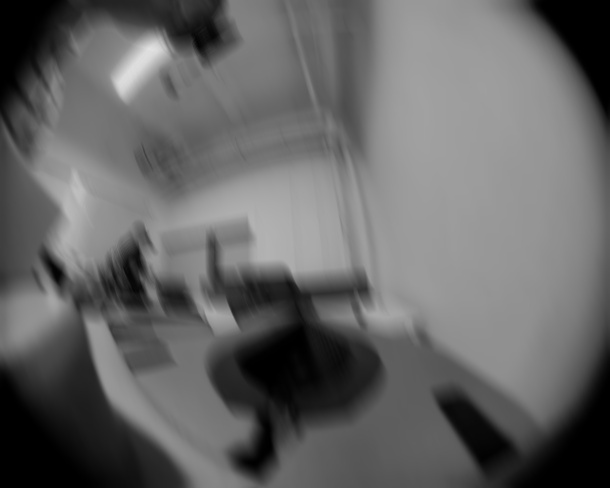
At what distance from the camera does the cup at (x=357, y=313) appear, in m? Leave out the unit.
0.88
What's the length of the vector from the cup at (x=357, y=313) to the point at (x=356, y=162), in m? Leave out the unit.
1.76
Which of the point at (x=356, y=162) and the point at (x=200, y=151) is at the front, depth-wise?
point at (x=356, y=162)
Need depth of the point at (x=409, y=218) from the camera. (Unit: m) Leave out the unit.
0.96
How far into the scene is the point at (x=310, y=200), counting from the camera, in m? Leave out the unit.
1.70
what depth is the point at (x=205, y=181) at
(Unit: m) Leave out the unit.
2.11
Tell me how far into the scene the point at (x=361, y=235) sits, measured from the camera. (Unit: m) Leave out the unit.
1.45
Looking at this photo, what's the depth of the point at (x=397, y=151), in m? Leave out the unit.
0.93
